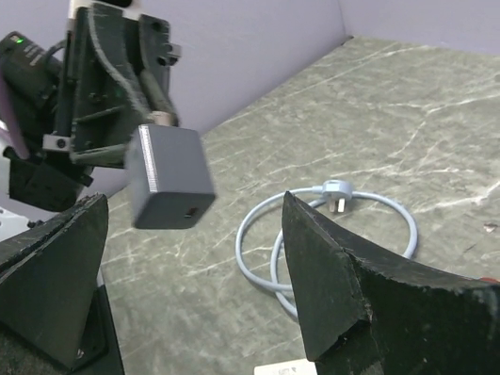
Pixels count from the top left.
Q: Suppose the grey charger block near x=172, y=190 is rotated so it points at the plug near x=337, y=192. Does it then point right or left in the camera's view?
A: right
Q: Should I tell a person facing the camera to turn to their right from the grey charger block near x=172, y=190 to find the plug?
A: no
